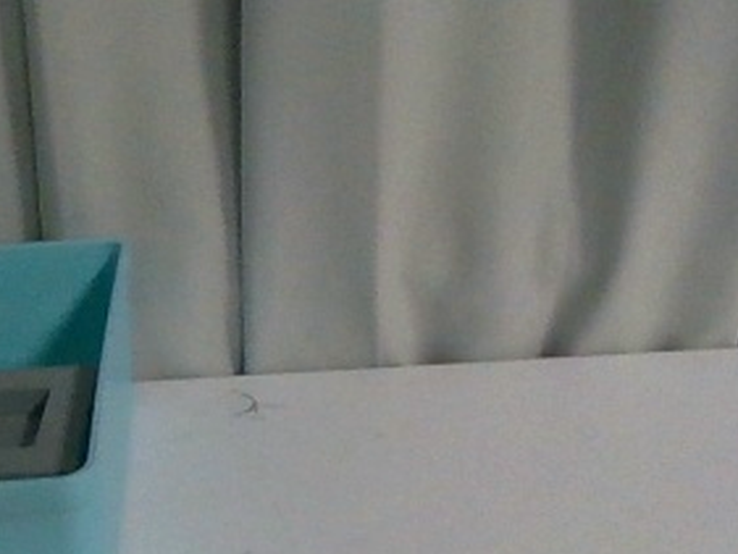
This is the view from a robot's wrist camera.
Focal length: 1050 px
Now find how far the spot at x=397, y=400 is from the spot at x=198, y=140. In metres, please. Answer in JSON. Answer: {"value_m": 0.197}
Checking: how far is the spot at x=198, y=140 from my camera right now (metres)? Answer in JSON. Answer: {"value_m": 0.591}
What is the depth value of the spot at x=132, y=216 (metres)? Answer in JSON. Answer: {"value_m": 0.603}
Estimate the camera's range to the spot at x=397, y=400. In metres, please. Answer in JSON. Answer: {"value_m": 0.643}
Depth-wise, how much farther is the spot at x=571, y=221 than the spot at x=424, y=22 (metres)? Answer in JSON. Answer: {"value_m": 0.090}
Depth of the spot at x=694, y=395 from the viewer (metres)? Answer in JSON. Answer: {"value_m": 0.655}
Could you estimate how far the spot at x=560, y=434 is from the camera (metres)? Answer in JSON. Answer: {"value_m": 0.613}
